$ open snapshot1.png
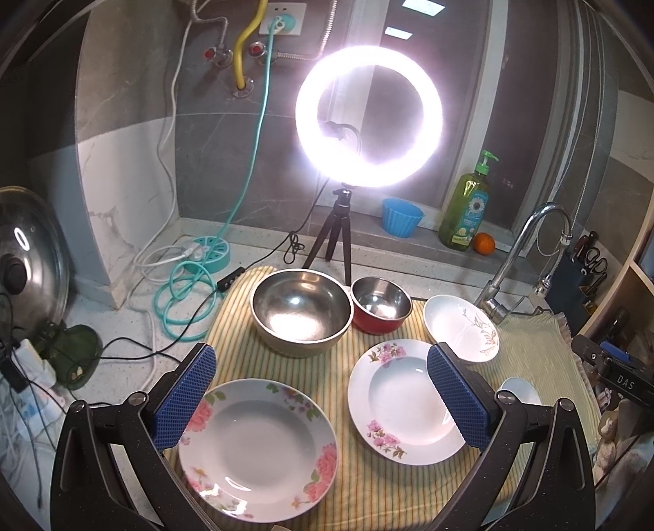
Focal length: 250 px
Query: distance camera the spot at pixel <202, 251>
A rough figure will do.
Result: about 19 inches
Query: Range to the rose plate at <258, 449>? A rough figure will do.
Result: about 9 inches
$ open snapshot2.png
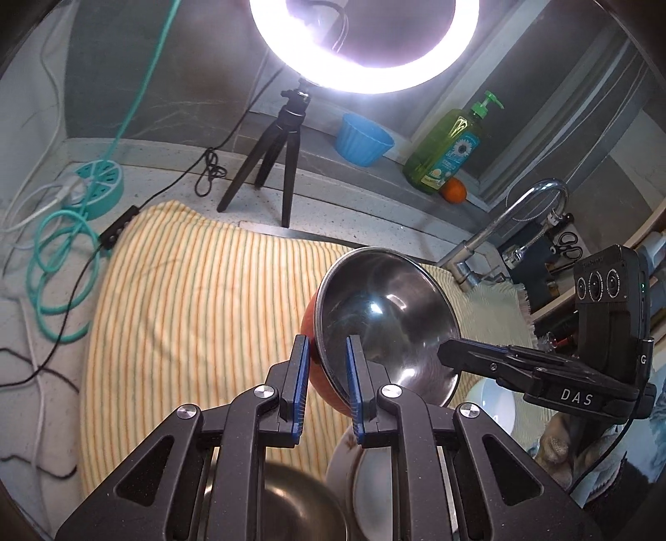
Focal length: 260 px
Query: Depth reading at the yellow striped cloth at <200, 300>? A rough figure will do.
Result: about 9 inches
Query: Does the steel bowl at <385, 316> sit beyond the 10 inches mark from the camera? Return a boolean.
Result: false
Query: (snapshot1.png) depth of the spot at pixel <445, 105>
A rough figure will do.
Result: about 19 inches
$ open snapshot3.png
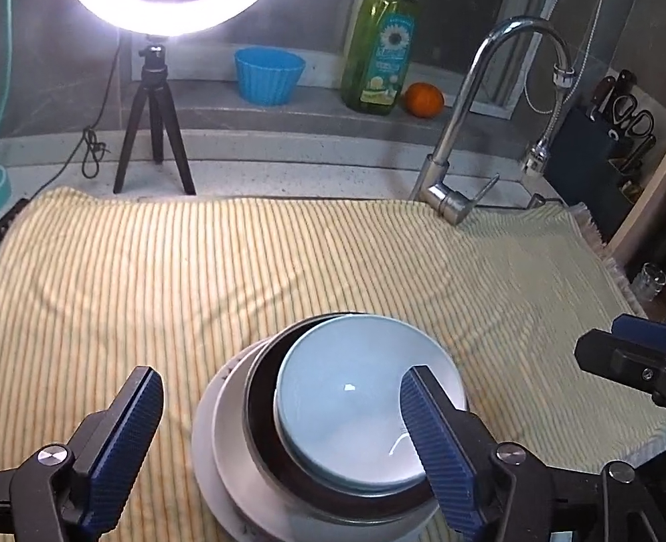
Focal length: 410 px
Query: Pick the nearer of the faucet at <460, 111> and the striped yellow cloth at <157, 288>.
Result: the striped yellow cloth
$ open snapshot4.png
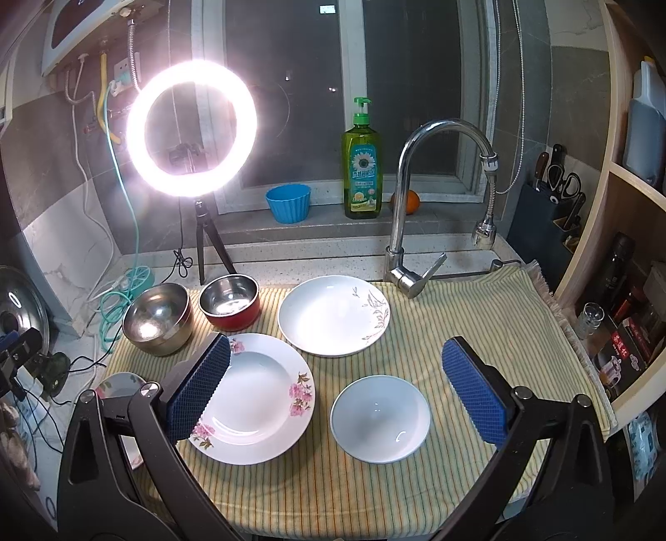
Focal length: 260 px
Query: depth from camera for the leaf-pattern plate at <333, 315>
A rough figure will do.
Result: about 17 inches
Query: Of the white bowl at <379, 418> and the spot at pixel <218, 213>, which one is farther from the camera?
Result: the spot at pixel <218, 213>
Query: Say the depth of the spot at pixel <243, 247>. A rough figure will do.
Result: about 23 inches
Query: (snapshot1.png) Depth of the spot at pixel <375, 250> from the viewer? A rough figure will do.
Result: about 23 inches
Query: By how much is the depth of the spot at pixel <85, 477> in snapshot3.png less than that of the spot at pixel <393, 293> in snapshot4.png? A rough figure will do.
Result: 15 inches
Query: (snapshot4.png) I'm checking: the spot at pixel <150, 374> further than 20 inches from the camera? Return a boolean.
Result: false
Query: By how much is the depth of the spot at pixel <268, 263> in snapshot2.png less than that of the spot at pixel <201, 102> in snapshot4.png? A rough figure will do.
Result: 7 inches
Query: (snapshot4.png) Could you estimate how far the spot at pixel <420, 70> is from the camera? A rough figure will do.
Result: about 19 inches
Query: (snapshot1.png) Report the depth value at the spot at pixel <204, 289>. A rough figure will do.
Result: about 18 inches
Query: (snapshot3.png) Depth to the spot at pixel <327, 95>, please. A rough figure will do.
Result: about 26 inches
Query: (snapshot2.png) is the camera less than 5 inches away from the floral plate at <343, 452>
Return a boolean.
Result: false
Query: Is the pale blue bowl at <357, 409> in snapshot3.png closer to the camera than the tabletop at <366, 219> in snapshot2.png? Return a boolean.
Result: true
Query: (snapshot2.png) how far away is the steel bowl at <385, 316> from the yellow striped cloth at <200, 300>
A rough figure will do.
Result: about 7 inches
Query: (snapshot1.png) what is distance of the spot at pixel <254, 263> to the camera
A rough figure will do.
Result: about 22 inches
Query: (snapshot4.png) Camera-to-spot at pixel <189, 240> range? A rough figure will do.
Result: about 23 inches
